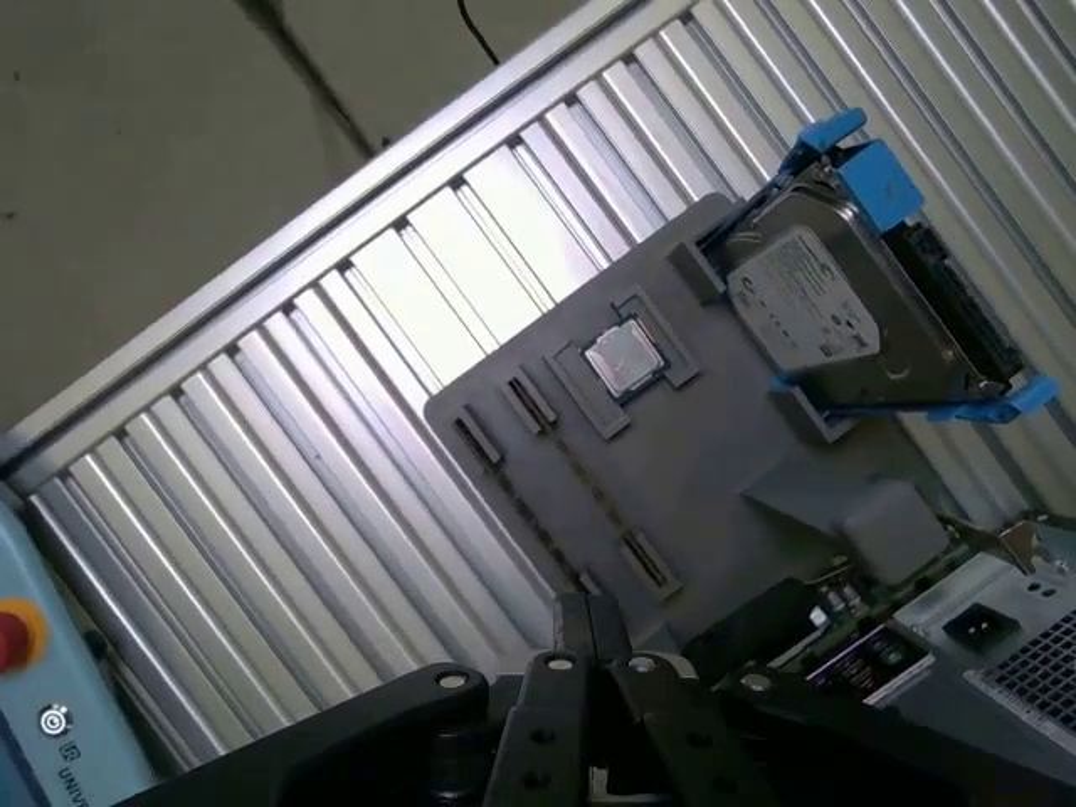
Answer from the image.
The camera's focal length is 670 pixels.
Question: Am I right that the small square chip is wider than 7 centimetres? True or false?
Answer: False

